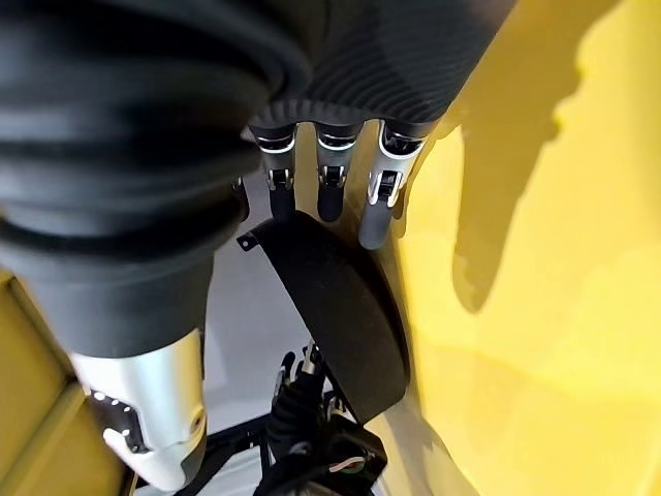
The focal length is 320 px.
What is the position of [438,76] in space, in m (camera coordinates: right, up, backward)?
(0.029, 0.044, -0.078)

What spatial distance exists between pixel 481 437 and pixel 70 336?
20.3cm

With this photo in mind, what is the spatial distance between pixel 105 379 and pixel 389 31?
0.307ft

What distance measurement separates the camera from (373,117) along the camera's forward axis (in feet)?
0.293

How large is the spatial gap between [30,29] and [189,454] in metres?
0.104

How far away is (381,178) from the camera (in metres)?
0.138

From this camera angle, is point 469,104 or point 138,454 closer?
point 138,454

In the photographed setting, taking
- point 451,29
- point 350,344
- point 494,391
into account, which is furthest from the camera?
point 350,344

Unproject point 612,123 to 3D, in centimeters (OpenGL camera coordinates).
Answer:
(7.3, 3.4, -7.9)

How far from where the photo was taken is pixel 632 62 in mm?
71

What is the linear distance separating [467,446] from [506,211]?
161 millimetres

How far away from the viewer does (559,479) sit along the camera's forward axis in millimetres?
139

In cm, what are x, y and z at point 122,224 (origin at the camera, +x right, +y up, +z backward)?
(-3.0, 0.6, -5.0)

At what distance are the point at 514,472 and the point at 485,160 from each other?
157 millimetres

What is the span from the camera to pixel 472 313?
15.3 cm

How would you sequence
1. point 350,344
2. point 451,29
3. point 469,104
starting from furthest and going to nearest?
1. point 350,344
2. point 469,104
3. point 451,29

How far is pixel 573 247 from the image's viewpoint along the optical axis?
99 millimetres

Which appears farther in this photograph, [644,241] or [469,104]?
[469,104]

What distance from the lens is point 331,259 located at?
208 millimetres

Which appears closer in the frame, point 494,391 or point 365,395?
point 494,391

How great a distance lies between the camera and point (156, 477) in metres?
0.098

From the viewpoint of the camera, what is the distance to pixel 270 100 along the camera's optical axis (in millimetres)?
64

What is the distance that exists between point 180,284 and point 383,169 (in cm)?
9.8
